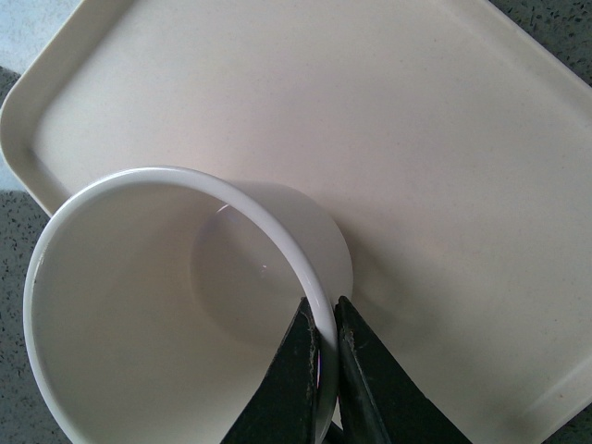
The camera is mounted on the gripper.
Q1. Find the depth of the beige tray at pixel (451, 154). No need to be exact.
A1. 0.17 m

